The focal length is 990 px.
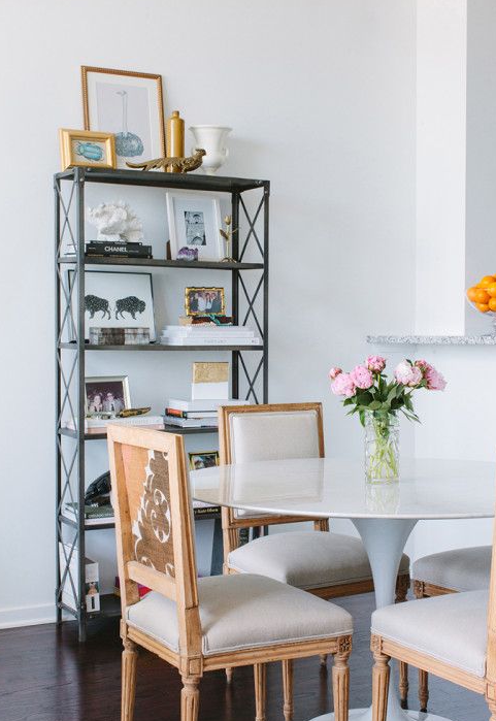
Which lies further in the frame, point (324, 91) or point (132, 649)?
point (324, 91)

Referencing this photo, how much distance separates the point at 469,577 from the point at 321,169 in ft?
7.20

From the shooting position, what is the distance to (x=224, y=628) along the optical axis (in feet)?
7.44

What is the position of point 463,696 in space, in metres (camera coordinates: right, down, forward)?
(0.67, 1.05, 3.11)

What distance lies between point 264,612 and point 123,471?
1.73ft

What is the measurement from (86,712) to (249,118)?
8.21ft

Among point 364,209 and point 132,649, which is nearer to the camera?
point 132,649

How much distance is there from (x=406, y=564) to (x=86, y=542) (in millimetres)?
1436

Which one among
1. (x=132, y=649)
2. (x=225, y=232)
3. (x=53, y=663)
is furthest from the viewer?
(x=225, y=232)

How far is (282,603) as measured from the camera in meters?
2.38

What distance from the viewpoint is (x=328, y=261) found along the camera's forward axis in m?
4.48

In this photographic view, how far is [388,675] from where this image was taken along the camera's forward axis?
2.41m

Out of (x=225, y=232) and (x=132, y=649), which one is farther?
(x=225, y=232)

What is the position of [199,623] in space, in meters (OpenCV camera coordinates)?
(-0.11, 0.59, 2.24)

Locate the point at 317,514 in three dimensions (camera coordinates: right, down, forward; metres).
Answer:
(0.16, 0.35, 2.23)

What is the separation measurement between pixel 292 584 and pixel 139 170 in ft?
5.59

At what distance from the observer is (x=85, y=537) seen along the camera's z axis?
3919 millimetres

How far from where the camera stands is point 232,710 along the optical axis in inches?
118

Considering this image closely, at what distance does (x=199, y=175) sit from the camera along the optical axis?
3808 millimetres

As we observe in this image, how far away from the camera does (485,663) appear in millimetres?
2115

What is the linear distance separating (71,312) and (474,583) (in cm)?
183

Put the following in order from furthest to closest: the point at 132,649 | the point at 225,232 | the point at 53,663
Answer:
the point at 225,232, the point at 53,663, the point at 132,649

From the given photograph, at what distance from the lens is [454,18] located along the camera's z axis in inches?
175
